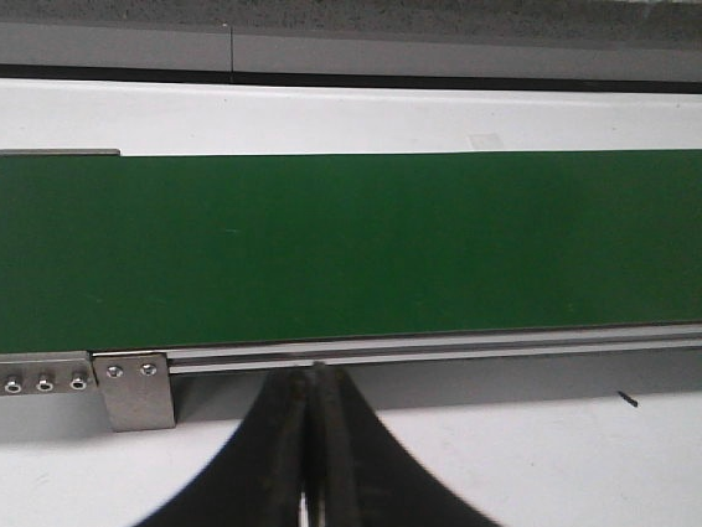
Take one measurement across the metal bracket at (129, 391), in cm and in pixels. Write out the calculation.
Actual size ≈ 3.2 cm
Endpoints: (103, 396), (168, 386)
Size in pixels = √((168 − 103)² + (396 − 386)²) = 66 px
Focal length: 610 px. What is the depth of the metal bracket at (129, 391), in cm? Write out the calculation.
Distance = focal length × actual size ÷ size in pixels = 610 × 3.2 ÷ 66 = 29.6 cm
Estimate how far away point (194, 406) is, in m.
0.349
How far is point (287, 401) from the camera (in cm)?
10.3
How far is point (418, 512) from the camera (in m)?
0.071
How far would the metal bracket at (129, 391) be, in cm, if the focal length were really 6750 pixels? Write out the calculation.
Distance = focal length × actual size ÷ size in pixels = 6750 × 3.2 ÷ 66 = 327.3 cm
